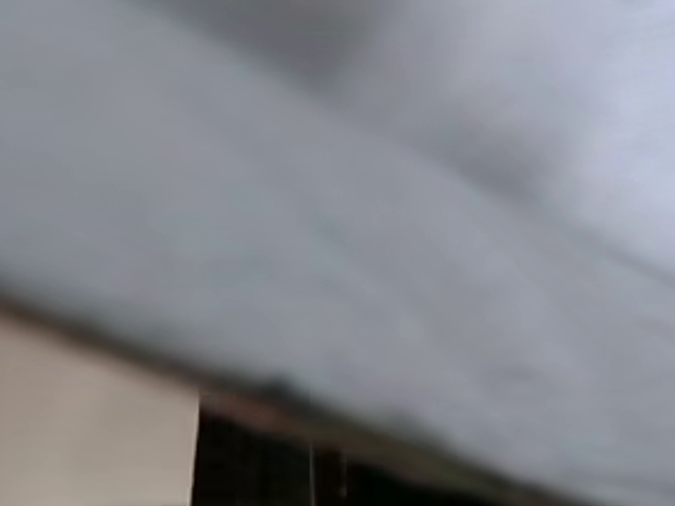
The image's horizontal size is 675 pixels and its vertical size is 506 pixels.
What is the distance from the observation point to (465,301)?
107 mm

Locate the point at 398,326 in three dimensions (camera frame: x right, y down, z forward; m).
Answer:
(0.006, 0.007, 0.096)

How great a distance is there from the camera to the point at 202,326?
87 millimetres

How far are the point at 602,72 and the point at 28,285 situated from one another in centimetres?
9.2

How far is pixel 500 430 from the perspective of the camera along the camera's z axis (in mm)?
84

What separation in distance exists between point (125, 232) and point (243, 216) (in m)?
0.01

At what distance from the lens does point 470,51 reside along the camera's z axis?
13.5 centimetres

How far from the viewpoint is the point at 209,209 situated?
102 millimetres

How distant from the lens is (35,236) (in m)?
0.09

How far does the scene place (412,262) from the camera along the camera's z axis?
11.0 cm

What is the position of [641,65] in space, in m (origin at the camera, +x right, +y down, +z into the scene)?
(0.046, -0.029, 0.139)

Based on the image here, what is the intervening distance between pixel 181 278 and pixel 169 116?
2.8 cm

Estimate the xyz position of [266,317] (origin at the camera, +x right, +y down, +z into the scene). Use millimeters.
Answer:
(-7, 6, 90)

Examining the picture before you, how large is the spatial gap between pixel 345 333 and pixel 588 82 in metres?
0.07

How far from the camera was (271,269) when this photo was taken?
0.320 ft

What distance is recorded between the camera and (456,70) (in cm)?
13.4
